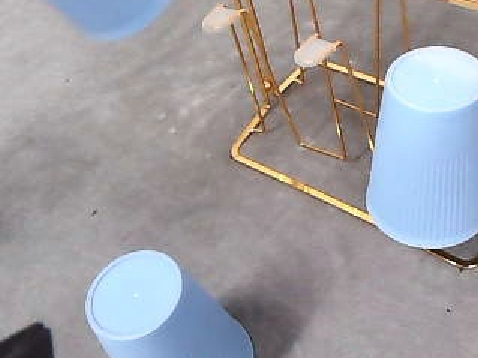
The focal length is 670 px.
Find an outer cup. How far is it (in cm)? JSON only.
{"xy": [429, 186], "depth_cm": 38.6}
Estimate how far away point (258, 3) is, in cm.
69.2
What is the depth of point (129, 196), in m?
0.566
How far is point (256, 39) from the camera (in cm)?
54.5
